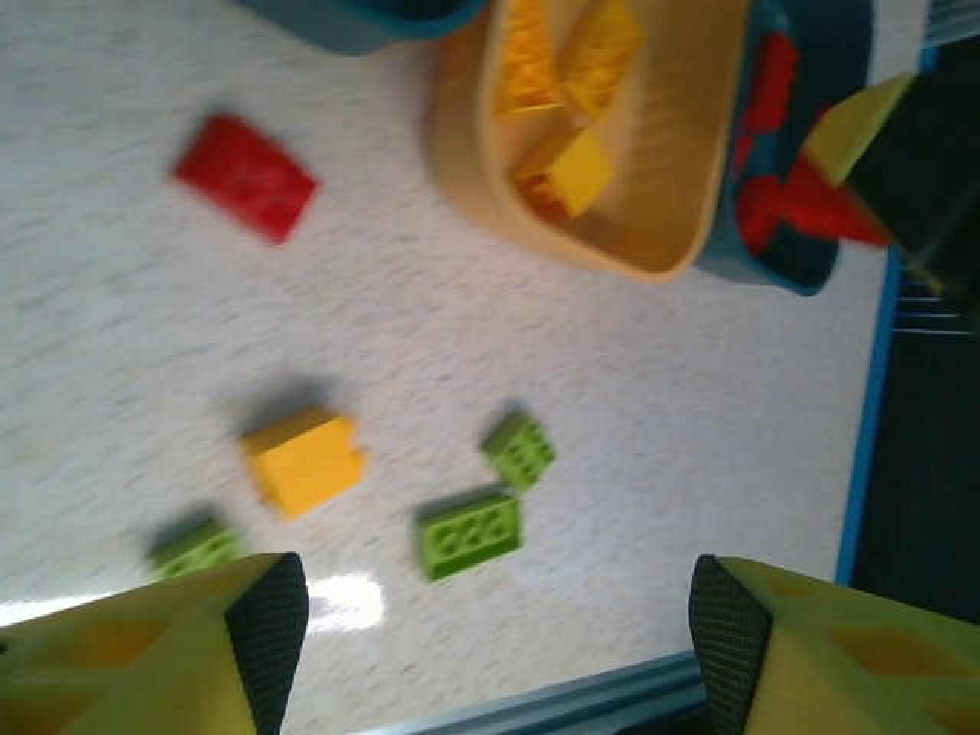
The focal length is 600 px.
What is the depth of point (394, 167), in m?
0.289
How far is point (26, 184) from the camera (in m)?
0.206
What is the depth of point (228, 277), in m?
0.249
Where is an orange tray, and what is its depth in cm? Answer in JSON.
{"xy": [665, 129], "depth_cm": 36.4}
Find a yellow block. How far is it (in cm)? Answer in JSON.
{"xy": [303, 458], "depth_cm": 24.3}
